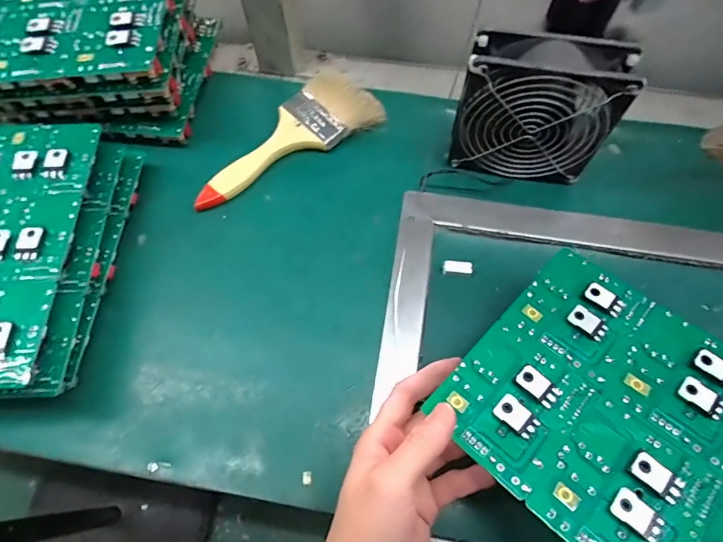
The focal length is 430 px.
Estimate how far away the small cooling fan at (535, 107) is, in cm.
35.4
